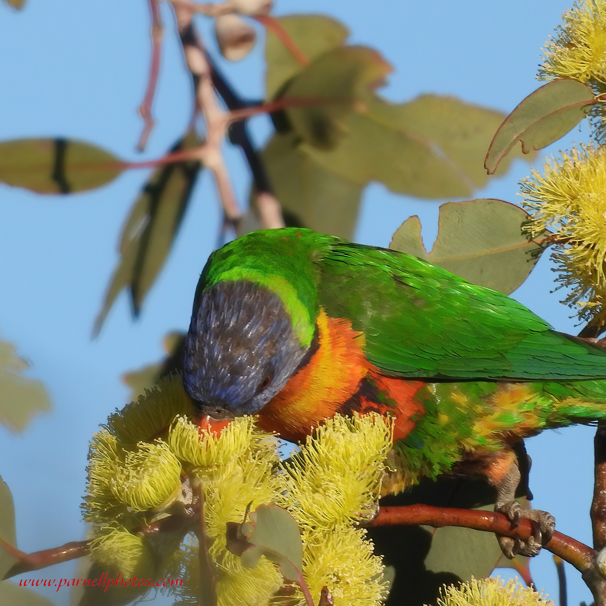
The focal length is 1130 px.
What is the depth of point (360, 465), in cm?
34.0
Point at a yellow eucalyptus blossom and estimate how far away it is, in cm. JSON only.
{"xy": [602, 207], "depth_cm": 39.6}
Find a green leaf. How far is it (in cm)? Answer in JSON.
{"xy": [412, 147], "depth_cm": 49.6}
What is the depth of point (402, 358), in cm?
42.4
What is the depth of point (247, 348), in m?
0.394
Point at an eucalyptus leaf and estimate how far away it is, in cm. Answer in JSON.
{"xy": [151, 230], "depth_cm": 51.8}
